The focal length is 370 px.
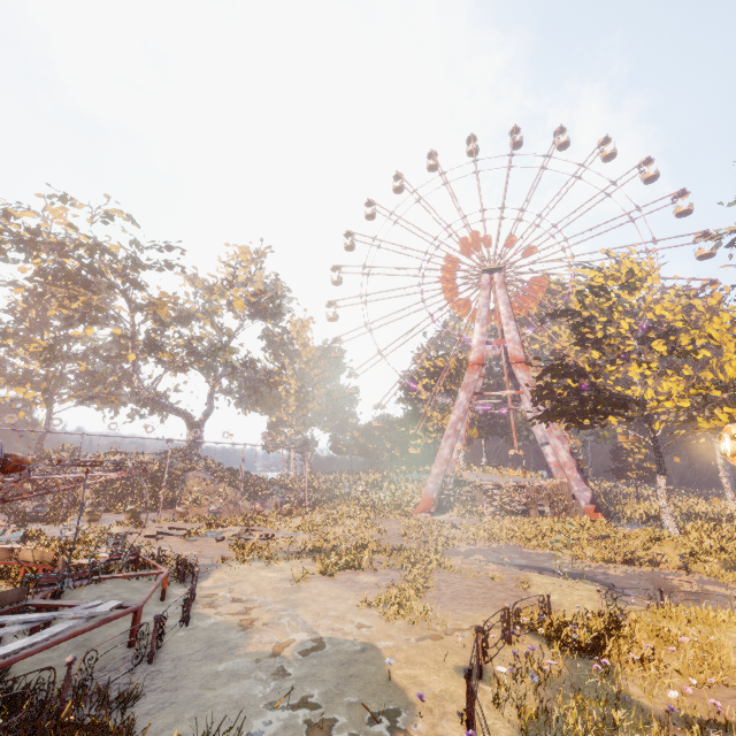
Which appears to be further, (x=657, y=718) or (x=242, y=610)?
(x=242, y=610)

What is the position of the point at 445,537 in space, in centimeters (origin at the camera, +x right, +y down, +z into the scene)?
(525, 1147, 2488)

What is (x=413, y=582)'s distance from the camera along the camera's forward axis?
44.5 feet

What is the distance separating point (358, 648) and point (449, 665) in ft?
7.25

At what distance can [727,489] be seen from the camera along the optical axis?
4881cm

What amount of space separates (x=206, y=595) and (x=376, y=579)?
20.2 ft

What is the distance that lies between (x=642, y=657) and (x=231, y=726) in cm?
929

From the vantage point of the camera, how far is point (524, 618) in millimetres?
10234

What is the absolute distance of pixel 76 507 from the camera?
30.4 m

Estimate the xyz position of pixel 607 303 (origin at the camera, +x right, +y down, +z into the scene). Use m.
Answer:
(15.90, -4.31, 24.41)

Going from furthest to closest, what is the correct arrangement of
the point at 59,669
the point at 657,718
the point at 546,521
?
the point at 546,521, the point at 59,669, the point at 657,718

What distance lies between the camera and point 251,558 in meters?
16.9

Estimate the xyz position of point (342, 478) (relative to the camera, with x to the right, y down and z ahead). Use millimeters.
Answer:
(-4592, 19696, 65312)

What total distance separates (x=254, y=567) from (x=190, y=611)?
5.41m

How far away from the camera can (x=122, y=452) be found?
42.0 m

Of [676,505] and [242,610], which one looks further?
[676,505]

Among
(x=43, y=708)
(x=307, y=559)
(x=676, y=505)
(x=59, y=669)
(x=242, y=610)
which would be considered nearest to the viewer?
(x=43, y=708)

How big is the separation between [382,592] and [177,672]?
22.9 feet

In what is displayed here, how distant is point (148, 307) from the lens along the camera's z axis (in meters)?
38.1

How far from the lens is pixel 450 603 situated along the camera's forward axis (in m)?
12.4

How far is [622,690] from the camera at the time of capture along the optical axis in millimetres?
7684

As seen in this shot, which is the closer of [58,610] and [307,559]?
[58,610]

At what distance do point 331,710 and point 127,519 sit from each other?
2707 cm
